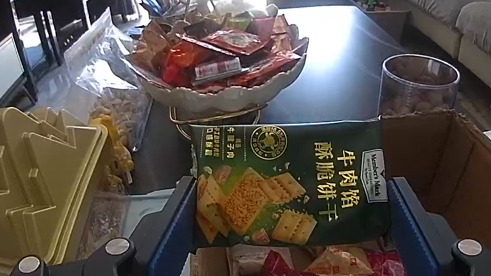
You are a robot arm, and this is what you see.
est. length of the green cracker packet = 6.6 cm
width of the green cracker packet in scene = 4.4 cm
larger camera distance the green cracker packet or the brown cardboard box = The brown cardboard box
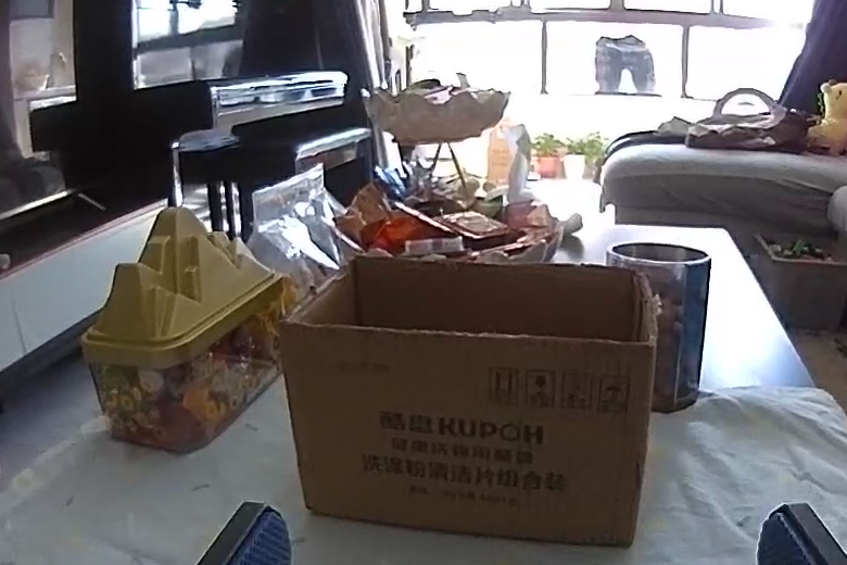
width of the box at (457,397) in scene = 22.5 cm
